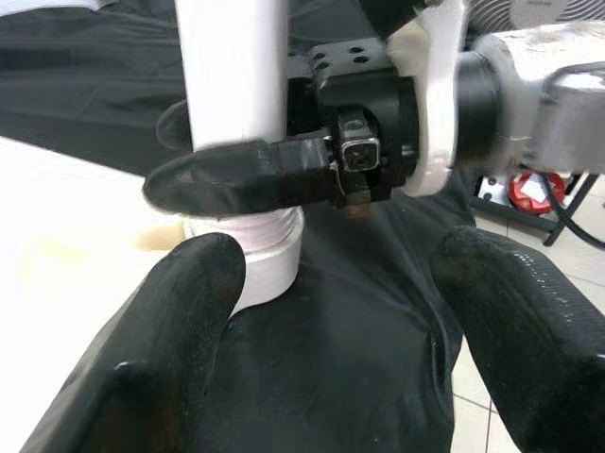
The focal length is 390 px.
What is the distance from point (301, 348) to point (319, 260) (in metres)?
0.057

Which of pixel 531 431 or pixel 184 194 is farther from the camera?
pixel 184 194

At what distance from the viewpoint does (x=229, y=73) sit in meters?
0.125

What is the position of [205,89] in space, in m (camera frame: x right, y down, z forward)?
(-0.035, -0.046, 0.129)

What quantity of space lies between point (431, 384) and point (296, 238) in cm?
8.7

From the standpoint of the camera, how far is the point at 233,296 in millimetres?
94

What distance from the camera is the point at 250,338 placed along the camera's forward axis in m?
0.178

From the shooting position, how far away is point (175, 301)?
0.066m

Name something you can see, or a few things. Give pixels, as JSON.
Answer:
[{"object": "socket", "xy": [248, 275]}]

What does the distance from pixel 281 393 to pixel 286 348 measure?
20 mm

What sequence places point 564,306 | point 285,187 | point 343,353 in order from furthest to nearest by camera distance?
point 343,353 → point 285,187 → point 564,306

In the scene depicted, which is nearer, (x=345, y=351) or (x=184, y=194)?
(x=184, y=194)

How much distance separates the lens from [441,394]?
163 millimetres

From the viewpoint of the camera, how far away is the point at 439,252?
0.099 m

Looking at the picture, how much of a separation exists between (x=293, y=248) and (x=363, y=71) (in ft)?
0.287

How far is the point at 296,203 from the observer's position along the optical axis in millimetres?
131

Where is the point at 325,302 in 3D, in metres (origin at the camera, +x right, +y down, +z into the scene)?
(0.009, 0.039, 0.195)

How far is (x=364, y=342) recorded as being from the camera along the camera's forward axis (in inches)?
7.01
